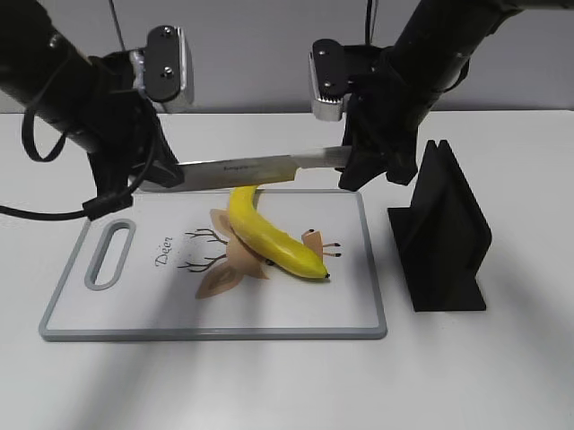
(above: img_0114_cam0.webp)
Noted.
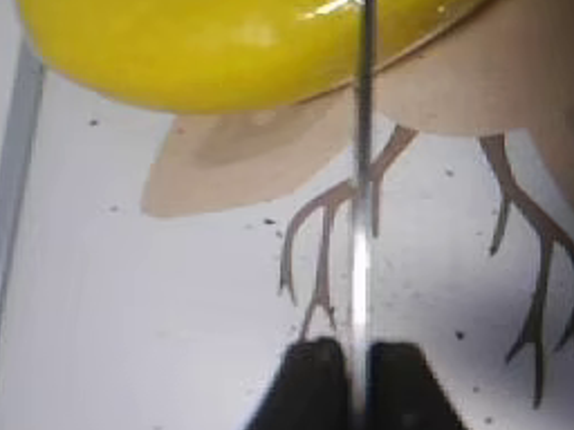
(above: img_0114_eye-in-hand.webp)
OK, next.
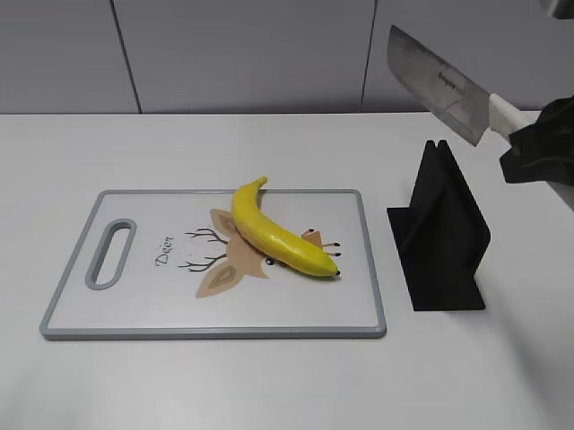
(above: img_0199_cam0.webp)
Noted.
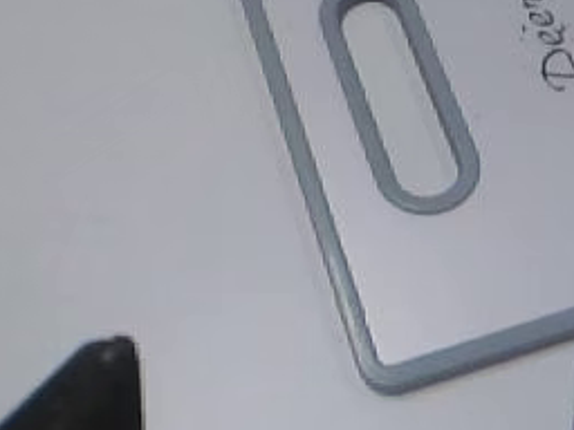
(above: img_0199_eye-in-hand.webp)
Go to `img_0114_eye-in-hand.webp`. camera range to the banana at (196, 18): 0.223 metres
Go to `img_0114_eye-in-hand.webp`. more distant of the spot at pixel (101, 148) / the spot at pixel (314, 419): The spot at pixel (101, 148)
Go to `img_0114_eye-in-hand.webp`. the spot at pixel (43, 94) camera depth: 0.265 metres
